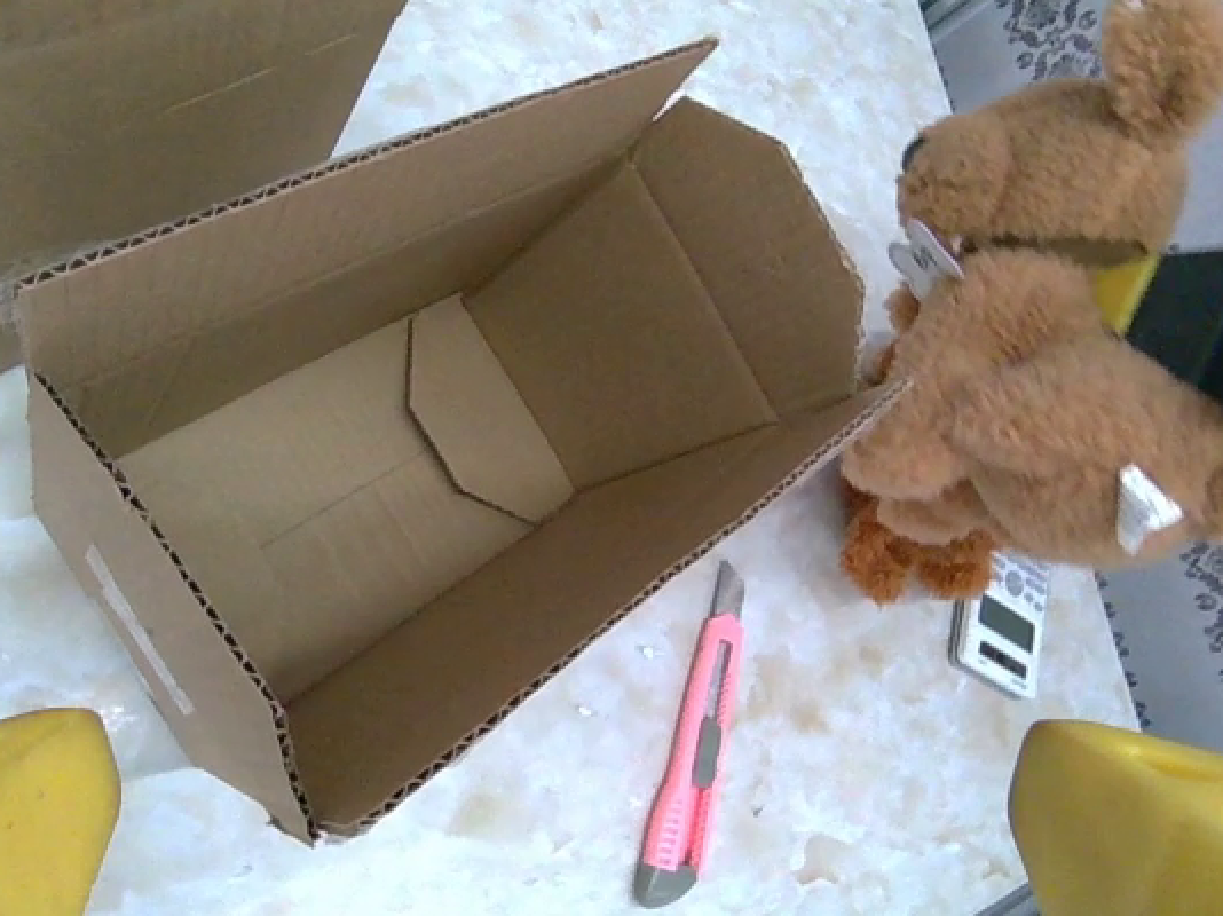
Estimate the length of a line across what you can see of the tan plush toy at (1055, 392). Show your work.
Actual size ≈ 21.0 cm
Opposite edges: (1012, 97), (1080, 564)
Size in the image = √((1080 - 1012)² + (564 - 97)²) = 472 px
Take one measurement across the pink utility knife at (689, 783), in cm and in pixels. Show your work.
Actual size ≈ 18.3 cm
Opposite edges: (660, 904), (741, 578)
Size in the image = √((741 - 660)² + (904 - 578)²) = 336 px
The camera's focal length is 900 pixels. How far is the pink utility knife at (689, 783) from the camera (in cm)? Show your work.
Depth = focal length × actual size / size in the image = 900 × 18.3 / 336 = 49.0 cm
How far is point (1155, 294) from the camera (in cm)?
36.0
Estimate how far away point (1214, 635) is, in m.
0.71
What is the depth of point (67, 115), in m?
0.24
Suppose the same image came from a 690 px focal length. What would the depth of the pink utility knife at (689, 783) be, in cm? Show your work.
Depth = focal length × actual size / size in the image = 690 × 18.3 / 336 = 37.6 cm
